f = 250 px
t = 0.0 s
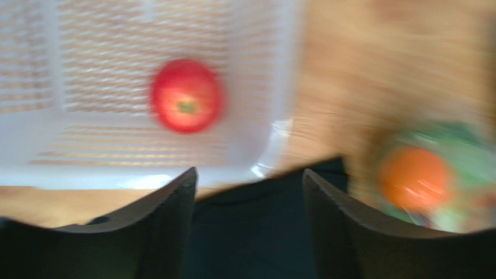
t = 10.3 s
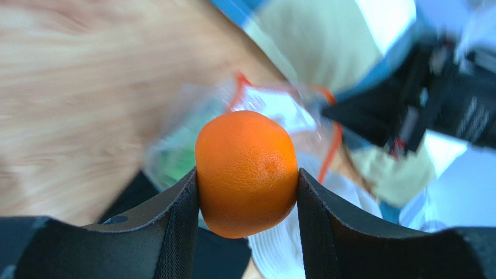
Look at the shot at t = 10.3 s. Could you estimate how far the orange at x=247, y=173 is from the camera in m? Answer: I'd estimate 0.121 m.
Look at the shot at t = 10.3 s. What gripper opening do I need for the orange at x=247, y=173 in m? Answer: That'd be about 0.053 m.
